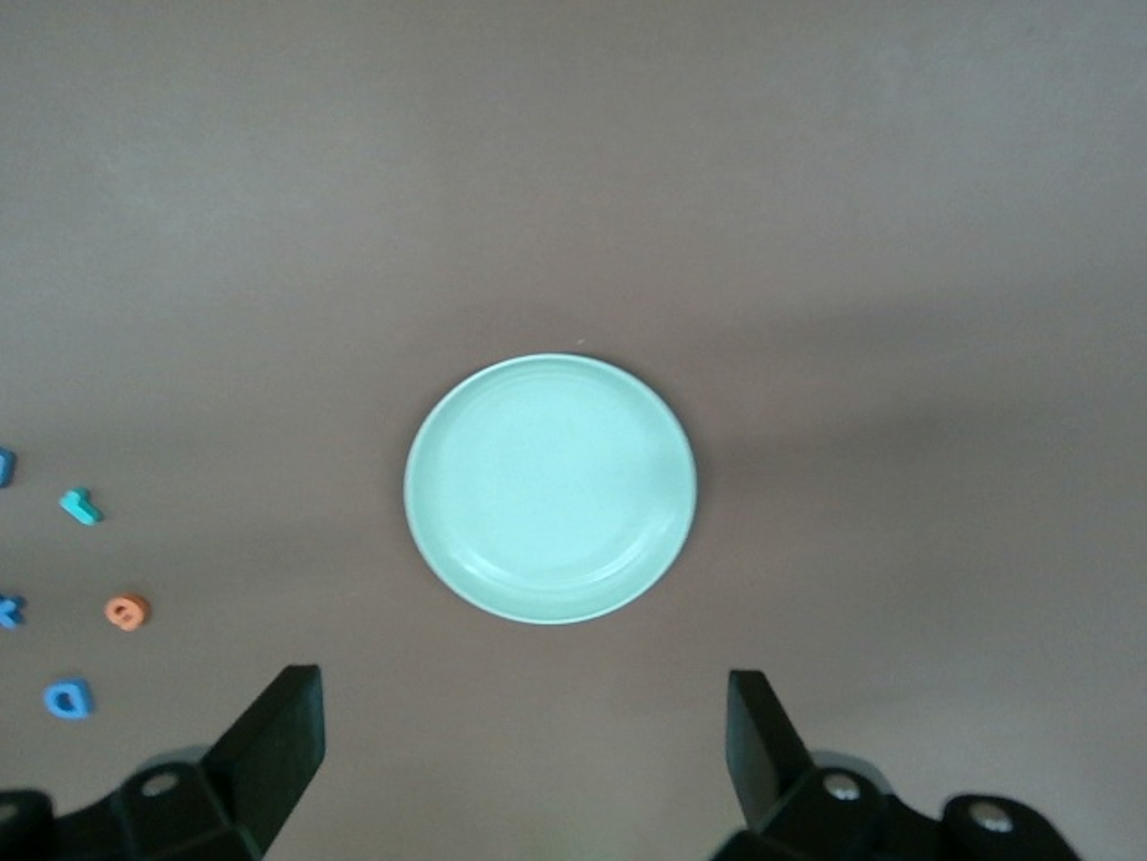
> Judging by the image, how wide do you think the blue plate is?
Something like 0.198 m.
